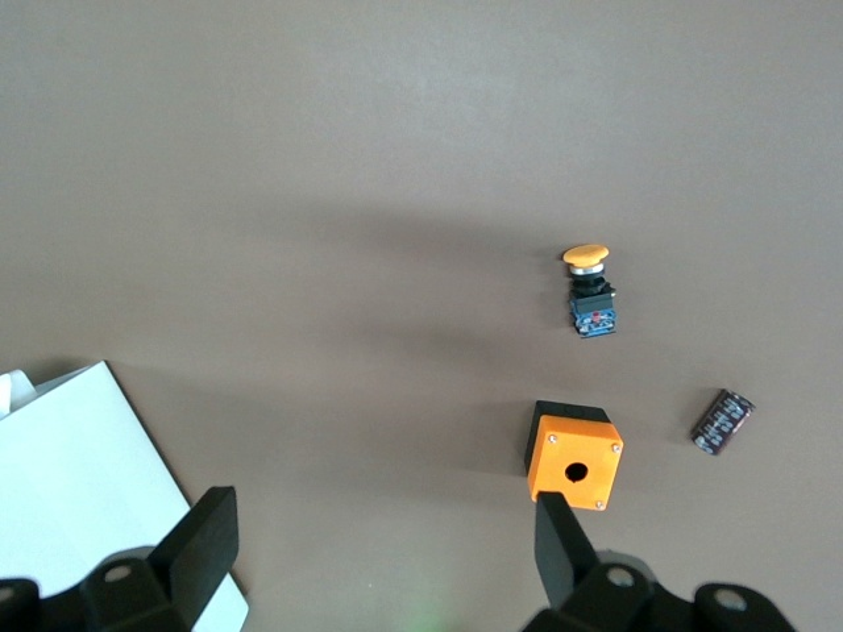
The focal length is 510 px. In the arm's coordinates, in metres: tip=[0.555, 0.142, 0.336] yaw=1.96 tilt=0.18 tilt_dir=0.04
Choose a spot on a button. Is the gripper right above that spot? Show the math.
Button: pixel (589, 291)
Going straight down, the gripper lands at: (432, 279)
Offset right in the image ≈ 0.143 m
Offset up in the image ≈ -0.006 m
Image right, in the arm's axes = (cos(yaw), sin(yaw)) = (cos(1.96), sin(1.96)) = (-0.379, 0.925)
Image up, in the arm's axes = (-sin(yaw), cos(yaw)) = (-0.925, -0.379)
Move = offset right × image right + offset up × image up = 0.143 × (-0.379, 0.925) + (-0.006) × (-0.925, -0.379) = (-0.049, 0.135) m
New position = tip + move = (0.555, 0.142) + (-0.049, 0.135) = (0.506, 0.277) m
Distance to move = √((-0.049)² + 0.135²) = 0.144 m
Lined up (within 0.02 m)? 0.144 ≥ 0.02, so no
